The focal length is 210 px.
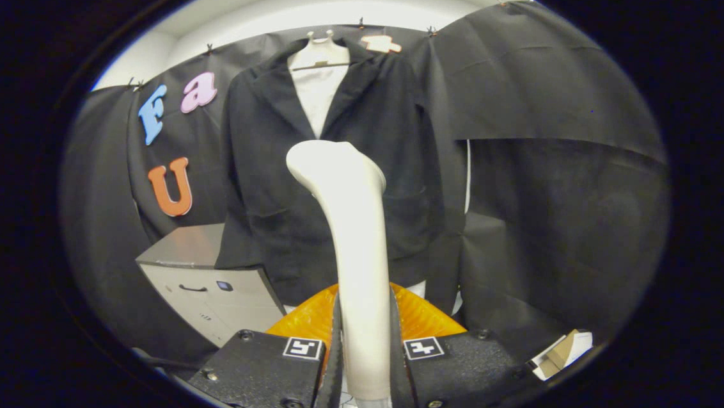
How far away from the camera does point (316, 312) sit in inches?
3.81

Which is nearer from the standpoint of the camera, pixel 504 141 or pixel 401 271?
pixel 401 271

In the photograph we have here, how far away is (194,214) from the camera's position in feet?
2.30

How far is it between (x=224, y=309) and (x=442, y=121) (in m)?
1.16

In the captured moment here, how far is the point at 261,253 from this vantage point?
36.4 centimetres

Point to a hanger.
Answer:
[319, 56]

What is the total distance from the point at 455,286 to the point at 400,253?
903 mm

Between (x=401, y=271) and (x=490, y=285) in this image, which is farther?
(x=490, y=285)

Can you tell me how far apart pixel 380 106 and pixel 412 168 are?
149 mm

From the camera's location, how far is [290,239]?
1.174 ft

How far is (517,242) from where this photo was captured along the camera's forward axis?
26.85 inches

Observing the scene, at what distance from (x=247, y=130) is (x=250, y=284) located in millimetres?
375

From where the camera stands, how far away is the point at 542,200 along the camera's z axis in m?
0.52

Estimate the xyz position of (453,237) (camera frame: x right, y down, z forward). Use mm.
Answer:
(464, 196, 970)

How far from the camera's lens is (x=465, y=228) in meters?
0.98

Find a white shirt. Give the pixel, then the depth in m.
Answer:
(316,95), 0.331 m

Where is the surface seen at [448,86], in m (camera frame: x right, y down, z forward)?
(0.390, -0.617, 0.727)

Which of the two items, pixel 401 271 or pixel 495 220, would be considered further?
pixel 495 220

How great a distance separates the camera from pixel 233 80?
0.30 meters
